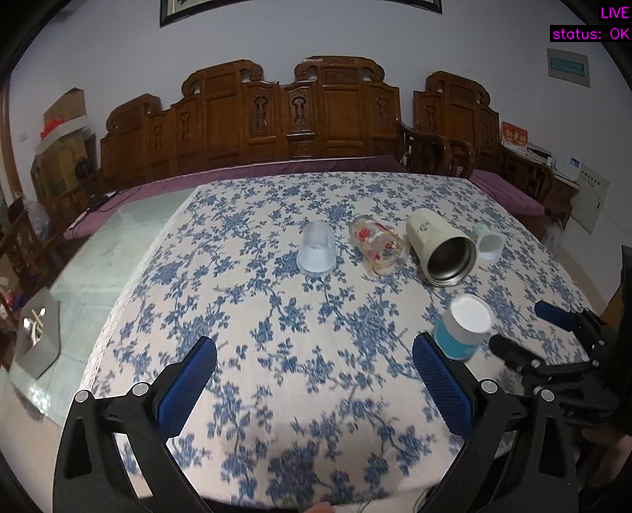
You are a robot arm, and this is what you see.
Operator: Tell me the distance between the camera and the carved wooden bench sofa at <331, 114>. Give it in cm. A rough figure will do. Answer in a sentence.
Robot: The carved wooden bench sofa at <331, 114> appears at a camera distance of 119 centimetres.
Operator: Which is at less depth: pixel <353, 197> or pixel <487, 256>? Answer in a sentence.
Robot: In the comparison between pixel <353, 197> and pixel <487, 256>, the closer to the camera is pixel <487, 256>.
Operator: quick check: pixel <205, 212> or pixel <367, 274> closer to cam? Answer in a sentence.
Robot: In the depth comparison of pixel <205, 212> and pixel <367, 274>, the closer one is pixel <367, 274>.
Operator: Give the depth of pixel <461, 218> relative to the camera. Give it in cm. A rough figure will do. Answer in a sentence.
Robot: Pixel <461, 218> lies at roughly 52 centimetres from the camera.
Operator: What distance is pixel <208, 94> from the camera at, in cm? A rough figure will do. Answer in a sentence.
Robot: The distance between the lens and pixel <208, 94> is 107 centimetres.
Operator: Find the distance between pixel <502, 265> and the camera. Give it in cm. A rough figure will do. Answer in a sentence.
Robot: As far as I can tell, pixel <502, 265> is 38 centimetres from the camera.
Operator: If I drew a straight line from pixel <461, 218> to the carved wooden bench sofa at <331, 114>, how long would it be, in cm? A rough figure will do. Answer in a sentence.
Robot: The actual distance between pixel <461, 218> and the carved wooden bench sofa at <331, 114> is close to 104 centimetres.
